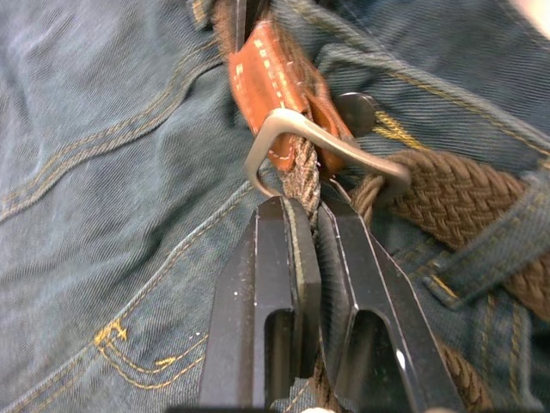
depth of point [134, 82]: 16 cm
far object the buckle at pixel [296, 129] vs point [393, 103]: point [393, 103]
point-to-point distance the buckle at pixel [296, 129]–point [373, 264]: 4 cm
